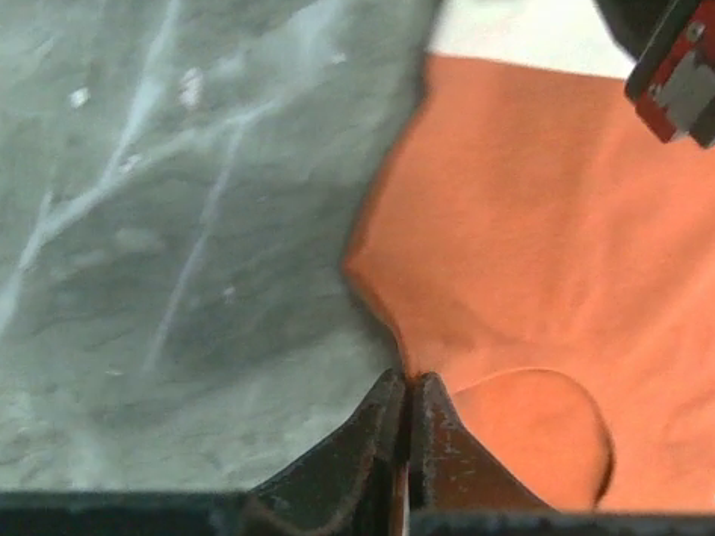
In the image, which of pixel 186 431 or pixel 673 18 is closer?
pixel 673 18

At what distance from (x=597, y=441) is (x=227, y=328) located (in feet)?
0.50

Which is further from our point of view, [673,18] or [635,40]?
[635,40]

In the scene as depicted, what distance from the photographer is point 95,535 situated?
3.4cm

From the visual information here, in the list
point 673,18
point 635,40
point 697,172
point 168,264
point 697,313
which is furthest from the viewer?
point 697,313

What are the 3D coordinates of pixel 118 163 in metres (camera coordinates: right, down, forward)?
(-0.046, -0.020, 0.135)

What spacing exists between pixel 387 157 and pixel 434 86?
20mm

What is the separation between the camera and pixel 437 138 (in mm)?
163

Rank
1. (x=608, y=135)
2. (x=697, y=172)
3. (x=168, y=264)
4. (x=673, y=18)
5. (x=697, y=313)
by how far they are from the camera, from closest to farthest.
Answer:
(x=673, y=18), (x=168, y=264), (x=608, y=135), (x=697, y=172), (x=697, y=313)

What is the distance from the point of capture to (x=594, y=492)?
24.5 cm

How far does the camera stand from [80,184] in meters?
0.13

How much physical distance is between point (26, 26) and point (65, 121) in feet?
0.05

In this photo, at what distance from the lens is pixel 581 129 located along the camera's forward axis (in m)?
0.18

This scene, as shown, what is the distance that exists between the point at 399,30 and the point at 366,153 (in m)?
0.03

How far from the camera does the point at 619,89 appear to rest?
0.18 metres

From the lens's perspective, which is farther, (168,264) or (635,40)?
(168,264)

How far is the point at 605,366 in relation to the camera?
219mm

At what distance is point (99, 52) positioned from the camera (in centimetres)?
12.7

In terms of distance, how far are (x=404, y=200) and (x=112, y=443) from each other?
8.9 cm

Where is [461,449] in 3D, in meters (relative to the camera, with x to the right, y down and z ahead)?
(0.015, 0.027, 0.093)

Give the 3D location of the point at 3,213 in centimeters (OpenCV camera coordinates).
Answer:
(-6.5, -1.0, 13.0)

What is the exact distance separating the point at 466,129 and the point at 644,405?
144mm

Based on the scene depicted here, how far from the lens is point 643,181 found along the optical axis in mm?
199
